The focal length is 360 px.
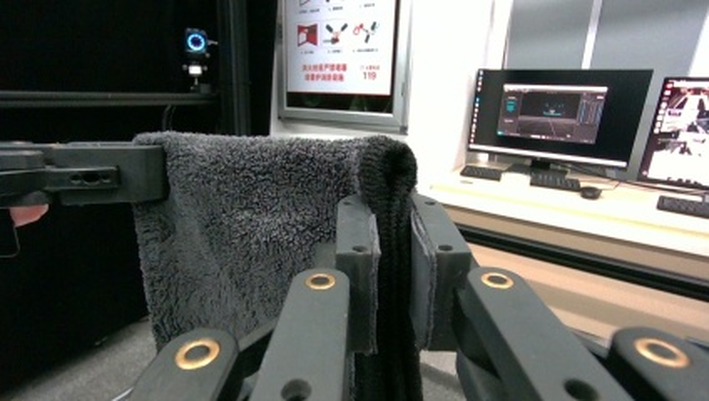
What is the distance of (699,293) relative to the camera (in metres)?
0.730

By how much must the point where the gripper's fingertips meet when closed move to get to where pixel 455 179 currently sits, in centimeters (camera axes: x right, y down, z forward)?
(38.8, -9.3, 129.3)

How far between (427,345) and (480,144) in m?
1.648

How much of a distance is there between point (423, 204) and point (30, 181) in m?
0.136

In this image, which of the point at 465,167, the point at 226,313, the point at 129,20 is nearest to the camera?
the point at 226,313

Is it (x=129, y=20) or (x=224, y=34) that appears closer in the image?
(x=129, y=20)

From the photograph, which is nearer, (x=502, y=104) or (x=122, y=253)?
(x=122, y=253)

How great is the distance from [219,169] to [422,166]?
1251mm

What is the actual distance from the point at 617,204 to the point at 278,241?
52.86 inches

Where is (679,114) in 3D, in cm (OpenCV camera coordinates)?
(105.9, -28.3, 116.8)

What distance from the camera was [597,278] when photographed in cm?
112.8

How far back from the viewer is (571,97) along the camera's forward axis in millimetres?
1365

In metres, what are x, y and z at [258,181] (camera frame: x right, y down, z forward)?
(-0.035, -0.007, 0.134)

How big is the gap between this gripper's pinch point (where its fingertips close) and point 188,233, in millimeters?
100

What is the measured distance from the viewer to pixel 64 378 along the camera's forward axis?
1273 mm

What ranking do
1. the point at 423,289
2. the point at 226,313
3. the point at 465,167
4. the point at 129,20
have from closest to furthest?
the point at 423,289
the point at 226,313
the point at 129,20
the point at 465,167

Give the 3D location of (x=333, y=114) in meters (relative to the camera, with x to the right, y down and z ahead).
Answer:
(-0.077, -0.347, 1.445)

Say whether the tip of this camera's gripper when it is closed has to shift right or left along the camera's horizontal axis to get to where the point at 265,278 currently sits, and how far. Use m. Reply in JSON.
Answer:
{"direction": "left", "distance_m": 0.043}

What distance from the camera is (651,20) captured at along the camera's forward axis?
1351 millimetres

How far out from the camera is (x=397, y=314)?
0.094 metres

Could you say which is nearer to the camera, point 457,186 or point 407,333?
point 407,333

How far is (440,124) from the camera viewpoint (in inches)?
55.43

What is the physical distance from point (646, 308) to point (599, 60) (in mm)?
988

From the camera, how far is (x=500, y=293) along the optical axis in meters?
0.067

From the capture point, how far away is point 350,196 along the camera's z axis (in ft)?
0.352

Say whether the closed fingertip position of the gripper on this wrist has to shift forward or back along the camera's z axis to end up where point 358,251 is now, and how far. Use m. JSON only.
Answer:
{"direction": "back", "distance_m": 0.032}

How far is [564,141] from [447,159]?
17.78 inches
